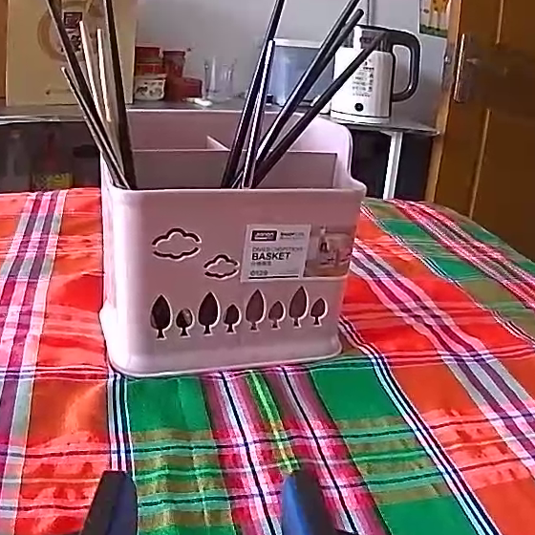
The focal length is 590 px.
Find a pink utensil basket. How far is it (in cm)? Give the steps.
Location: (212, 276)
Endpoints: (104, 243), (351, 245)
Span in the image = sqrt((351 - 104)**2 + (245 - 243)**2) = 247 px
Physical span ~ 14.2 cm
Distance = focal length * physical span / span in the image = 590 * 14.2 / 247 = 33.9 cm
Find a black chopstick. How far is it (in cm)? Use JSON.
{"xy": [249, 121], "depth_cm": 31.6}
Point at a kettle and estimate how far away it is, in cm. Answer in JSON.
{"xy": [366, 96], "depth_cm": 124.9}
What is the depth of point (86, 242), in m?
0.519
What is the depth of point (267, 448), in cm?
28.4
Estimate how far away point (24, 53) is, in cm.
120.6
